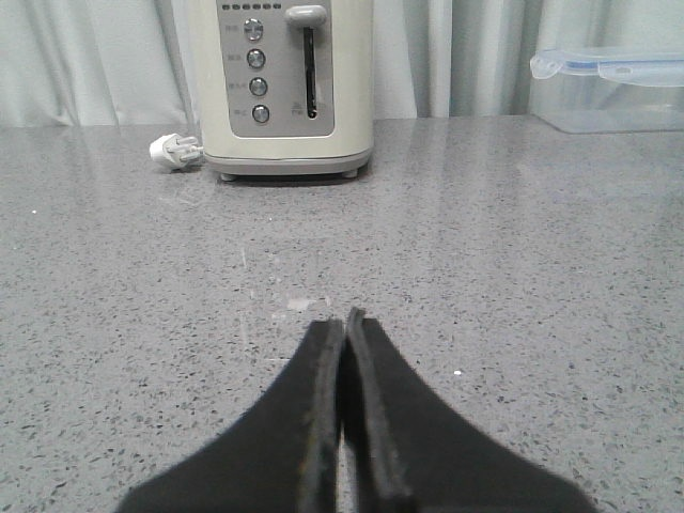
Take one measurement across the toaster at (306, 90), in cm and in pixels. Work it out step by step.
True size ~ 13.9 cm
Endpoints: (198, 90), (371, 90)
Size in pixels = 371 - 198 = 173 px
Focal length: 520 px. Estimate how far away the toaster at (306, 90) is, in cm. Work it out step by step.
Depth = focal length * true size / size in pixels = 520 * 13.9 / 173 = 41.8 cm
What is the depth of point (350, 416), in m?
0.101
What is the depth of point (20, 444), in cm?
19.8
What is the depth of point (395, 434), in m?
0.072
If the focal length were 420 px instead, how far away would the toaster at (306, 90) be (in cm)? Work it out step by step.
Depth = focal length * true size / size in pixels = 420 * 13.9 / 173 = 33.7 cm
